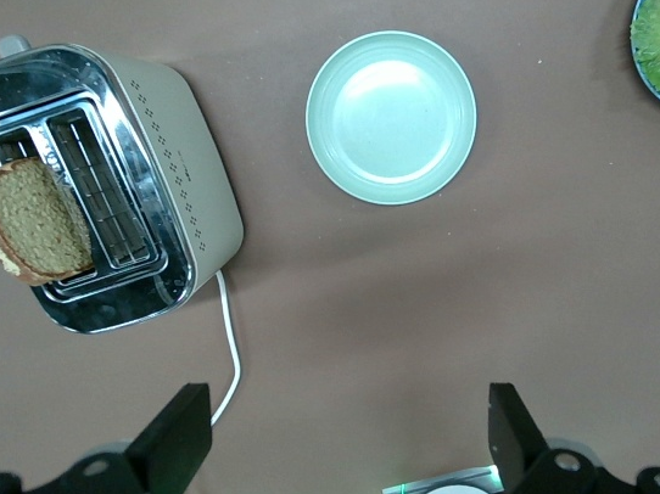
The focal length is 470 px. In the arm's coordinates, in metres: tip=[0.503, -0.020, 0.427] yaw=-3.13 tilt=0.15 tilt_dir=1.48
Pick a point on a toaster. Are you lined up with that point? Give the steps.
Toaster: pixel (113, 123)
Going straight down, the gripper lands at: (378, 182)
Error right in the image: about -0.219 m
Error up in the image: about 0.085 m
Image right, in the arm's axes = (cos(yaw), sin(yaw)) = (cos(-3.13), sin(-3.13)) = (-1.000, -0.012)
Image up, in the arm's axes = (-sin(yaw), cos(yaw)) = (0.012, -1.000)
Move = error right * image right + error up * image up = -0.219 * (-1.000, -0.012) + 0.085 * (0.012, -1.000) = (0.220, -0.082) m
Target = tip + move = (0.503, -0.020) + (0.220, -0.082) = (0.723, -0.102) m
Distance to move = sqrt(0.220^2 + (-0.082)^2) = 0.235 m
Lined up (within 0.02 m)? 0.235 >= 0.02, so no
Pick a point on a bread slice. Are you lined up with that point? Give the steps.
Bread slice: pixel (38, 230)
Going straight down, the gripper lands at: (378, 182)
Error right in the image: about -0.284 m
Error up in the image: about -0.003 m
Image right, in the arm's axes = (cos(yaw), sin(yaw)) = (cos(-3.13), sin(-3.13)) = (-1.000, -0.012)
Image up, in the arm's axes = (-sin(yaw), cos(yaw)) = (0.012, -1.000)
Move = error right * image right + error up * image up = -0.284 * (-1.000, -0.012) + (-0.003) * (0.012, -1.000) = (0.284, 0.006) m
Target = tip + move = (0.503, -0.020) + (0.284, 0.006) = (0.787, -0.014) m
Distance to move = sqrt(0.284^2 + 0.006^2) = 0.284 m
Lined up (within 0.02 m)? 0.284 >= 0.02, so no
